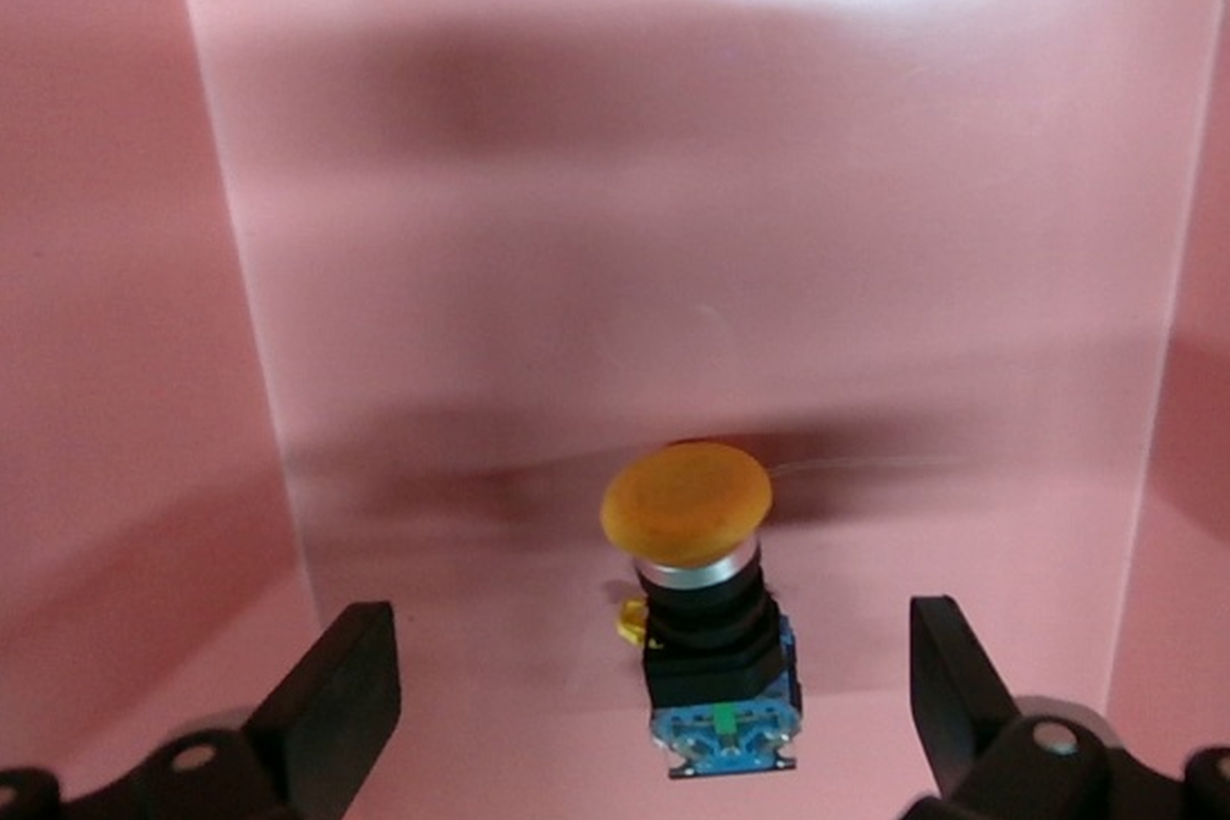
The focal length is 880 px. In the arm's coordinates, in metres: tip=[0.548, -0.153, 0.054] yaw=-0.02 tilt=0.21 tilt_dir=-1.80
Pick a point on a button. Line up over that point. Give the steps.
Button: at (699, 629)
Where the gripper would land: (667, 537)
Gap right in the picture ≈ 0.007 m
Gap up in the picture ≈ -0.026 m
Picture right, in the arm's axes = (cos(yaw), sin(yaw)) = (cos(-0.02), sin(-0.02)) = (1.000, -0.020)
Picture up, in the arm's axes = (-sin(yaw), cos(yaw)) = (0.020, 1.000)
Move = gap right × picture right + gap up × picture up = 0.007 × (1.000, -0.020) + (-0.026) × (0.020, 1.000) = (0.006, -0.026) m
Goal = tip + move = (0.548, -0.153) + (0.006, -0.026) = (0.554, -0.179) m
Length of the move = √(0.006² + (-0.026)²) = 0.027 m
Lined up before moving (within 0.02 m)? 0.027 ≥ 0.02, so no
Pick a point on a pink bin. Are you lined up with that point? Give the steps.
Pink bin: at (710, 165)
Where the gripper would land: (667, 537)
Gap right in the picture ≈ 0.009 m
Gap up in the picture ≈ 0.075 m
Picture right, in the arm's axes = (cos(yaw), sin(yaw)) = (cos(-0.02), sin(-0.02)) = (1.000, -0.020)
Picture up, in the arm's axes = (-sin(yaw), cos(yaw)) = (0.020, 1.000)
Move = gap right × picture right + gap up × picture up = 0.009 × (1.000, -0.020) + 0.075 × (0.020, 1.000) = (0.010, 0.075) m
Goal = tip + move = (0.548, -0.153) + (0.010, 0.075) = (0.558, -0.078) m
Length of the move = √(0.010² + 0.075²) = 0.076 m
Lined up (within 0.02 m)? 0.076 ≥ 0.02, so no
